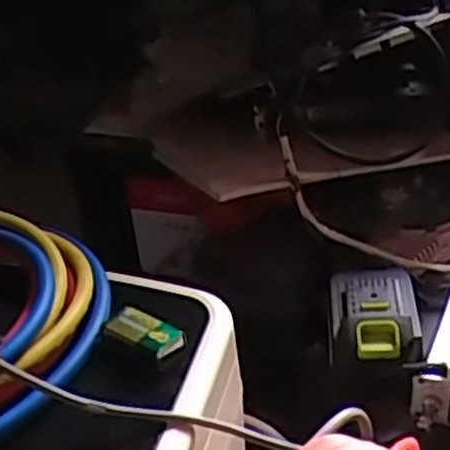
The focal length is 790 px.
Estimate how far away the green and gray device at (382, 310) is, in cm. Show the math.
Edge pixels: (376, 269), (376, 361)
True size ~ 8.0 cm
Size in the image = 361 - 269 = 92 px
Distance from the camera = focal length * true size / size in the image = 790 * 8.0 / 92 = 68.7 cm
